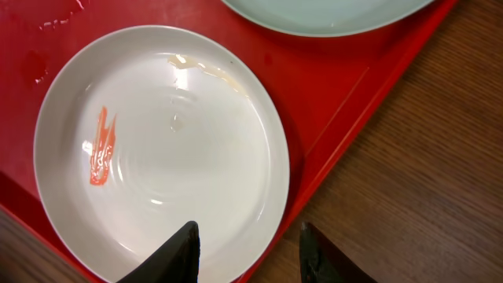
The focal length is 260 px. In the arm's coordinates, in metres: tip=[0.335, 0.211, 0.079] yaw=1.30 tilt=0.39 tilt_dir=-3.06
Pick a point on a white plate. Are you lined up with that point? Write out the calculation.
White plate: pixel (198, 169)
Where the gripper would land: (265, 185)
Gap right in the picture ~ -0.048 m
Gap up in the picture ~ 0.008 m
Picture right, in the arm's axes = (cos(yaw), sin(yaw)) = (cos(1.30), sin(1.30)) = (0.267, 0.964)
Picture up, in the arm's axes = (-sin(yaw), cos(yaw)) = (-0.964, 0.267)
Move = gap right * picture right + gap up * picture up = -0.048 * (0.267, 0.964) + 0.008 * (-0.964, 0.267) = (-0.021, -0.044) m
Target = tip + move = (0.335, 0.211) + (-0.021, -0.044) = (0.314, 0.167) m
Length of the move = sqrt((-0.021)**2 + (-0.044)**2) = 0.049 m
Lined up (within 0.02 m)? 0.049 >= 0.02, so no
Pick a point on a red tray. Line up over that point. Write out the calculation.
Red tray: pixel (328, 77)
Where the gripper would land: (265, 185)
Gap right in the picture ~ 0.040 m
Gap up in the picture ~ 0.071 m
Picture right, in the arm's axes = (cos(yaw), sin(yaw)) = (cos(1.30), sin(1.30)) = (0.267, 0.964)
Picture up, in the arm's axes = (-sin(yaw), cos(yaw)) = (-0.964, 0.267)
Move = gap right * picture right + gap up * picture up = 0.040 * (0.267, 0.964) + 0.071 * (-0.964, 0.267) = (-0.058, 0.058) m
Target = tip + move = (0.335, 0.211) + (-0.058, 0.058) = (0.277, 0.269) m
Length of the move = sqrt((-0.058)**2 + 0.058**2) = 0.082 m
Lined up before moving (within 0.02 m)? 0.082 >= 0.02, so no
